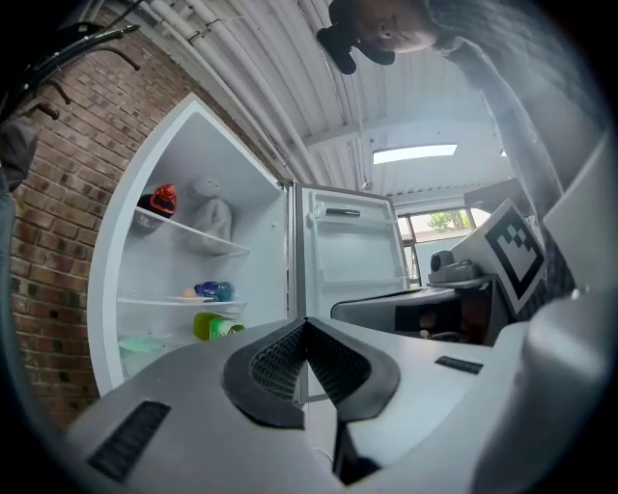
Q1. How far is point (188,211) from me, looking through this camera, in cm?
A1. 52.2cm

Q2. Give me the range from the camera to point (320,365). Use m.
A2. 0.080m

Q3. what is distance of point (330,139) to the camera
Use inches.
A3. 56.4in

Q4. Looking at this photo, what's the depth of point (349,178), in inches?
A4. 93.1in

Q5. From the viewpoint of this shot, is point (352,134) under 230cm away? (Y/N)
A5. Y

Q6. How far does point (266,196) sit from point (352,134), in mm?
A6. 1505mm

